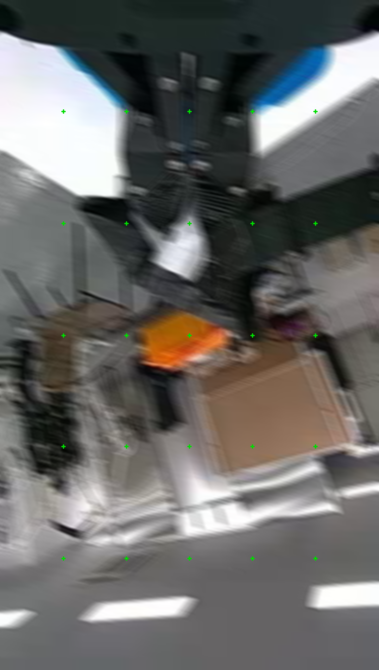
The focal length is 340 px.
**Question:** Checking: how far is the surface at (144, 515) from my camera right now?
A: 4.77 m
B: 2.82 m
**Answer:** A

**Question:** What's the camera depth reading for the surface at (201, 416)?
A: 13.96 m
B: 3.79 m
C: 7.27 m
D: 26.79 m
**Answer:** B

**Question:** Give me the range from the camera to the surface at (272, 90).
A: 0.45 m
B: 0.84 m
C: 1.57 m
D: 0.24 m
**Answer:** A

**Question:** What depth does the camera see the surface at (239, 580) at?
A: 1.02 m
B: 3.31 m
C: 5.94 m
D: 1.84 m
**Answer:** B

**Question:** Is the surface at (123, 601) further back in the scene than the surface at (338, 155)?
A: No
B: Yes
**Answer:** B

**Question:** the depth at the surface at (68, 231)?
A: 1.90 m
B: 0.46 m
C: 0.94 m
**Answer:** A

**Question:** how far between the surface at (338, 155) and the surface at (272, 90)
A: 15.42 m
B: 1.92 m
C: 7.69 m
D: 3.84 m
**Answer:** B

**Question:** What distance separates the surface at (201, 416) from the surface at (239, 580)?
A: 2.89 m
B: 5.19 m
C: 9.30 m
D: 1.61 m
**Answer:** D

